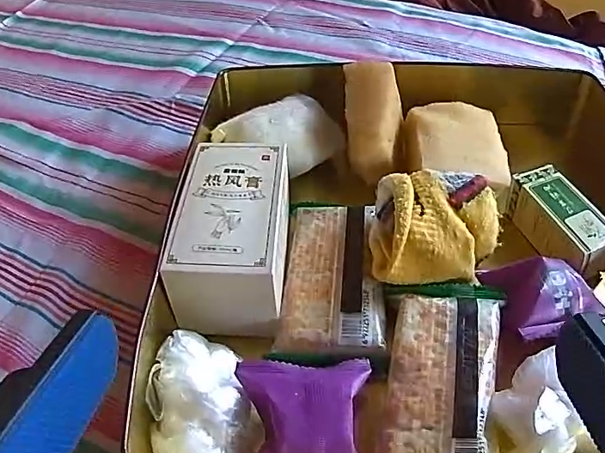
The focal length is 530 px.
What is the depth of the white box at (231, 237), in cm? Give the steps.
Physical size ≈ 5.6 cm
Endpoints: (166, 234), (286, 240)
Apparent size = √((286 - 166)² + (240 - 234)²) = 120 px
Depth = focal length · physical size / apparent size = 530 · 5.6 / 120 = 24.7 cm
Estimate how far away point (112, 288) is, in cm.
27.2
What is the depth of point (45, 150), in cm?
36.5
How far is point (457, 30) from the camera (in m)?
0.52
